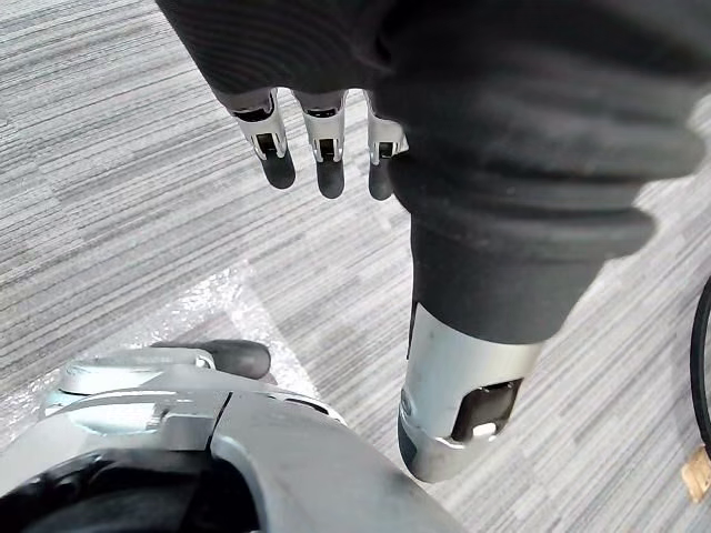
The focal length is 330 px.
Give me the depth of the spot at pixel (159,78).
approx. 48 centimetres
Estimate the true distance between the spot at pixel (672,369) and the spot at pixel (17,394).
approx. 123 centimetres
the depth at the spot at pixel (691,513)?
approx. 82 centimetres
